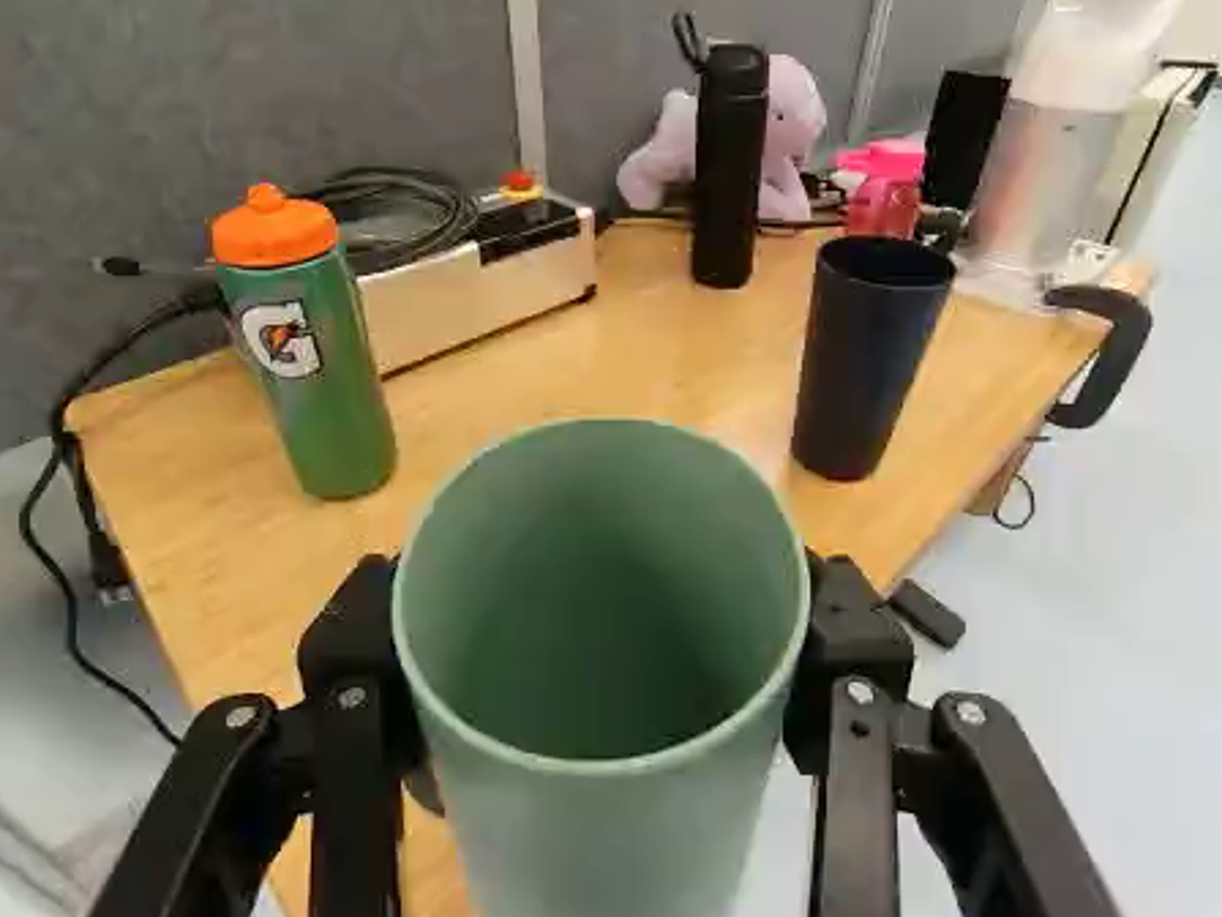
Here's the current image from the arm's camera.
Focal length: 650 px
Question: With pixel columns counted from the left edge, is the centre column minus the dark tumbler's column negative or positive?
Answer: negative

Question: Suppose the robot wants the dark tumbler to leave its view as fast as possible. Should it rotate the camera left or right?
Answer: left

Question: Pulled directly away from the camera, would the dark tumbler lead the way ahead of the plush toy?
Answer: no

Question: If this shot were printed on clear film and looked at from the front, would the plush toy appear on the right or left of the orange cap at pixel [274, 230]?
Answer: right

Question: In a mirror-image copy of this picture, where would the green cup be relative to the orange cap at pixel [274, 230]: left or right?
Answer: left

Question: In a re-render with exponential distance fog, which would show weaker contrast, the orange cap at pixel [274, 230] or the plush toy?
Answer: the plush toy

